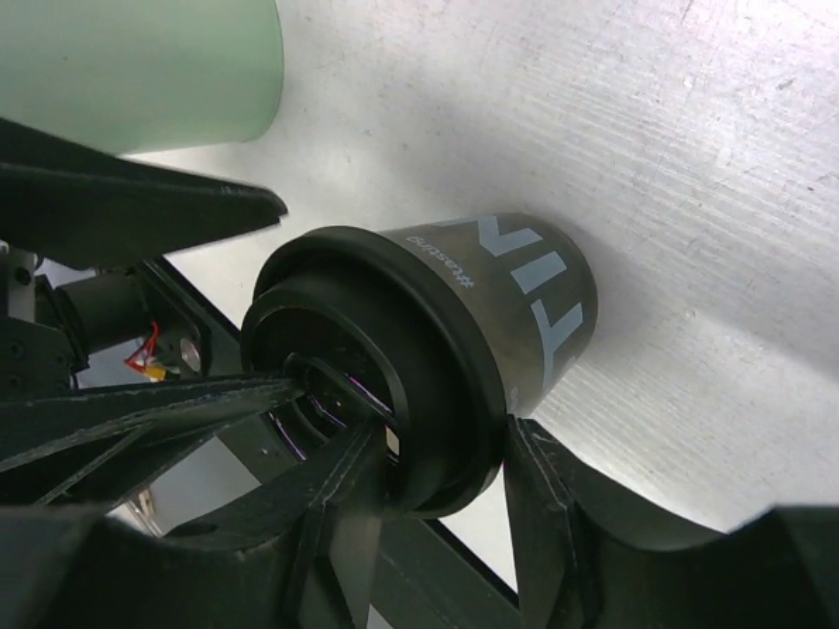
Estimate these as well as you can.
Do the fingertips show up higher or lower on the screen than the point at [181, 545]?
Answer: higher
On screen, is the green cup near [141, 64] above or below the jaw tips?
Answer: above
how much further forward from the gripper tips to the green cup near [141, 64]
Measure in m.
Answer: 0.153
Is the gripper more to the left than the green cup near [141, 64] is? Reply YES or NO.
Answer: NO
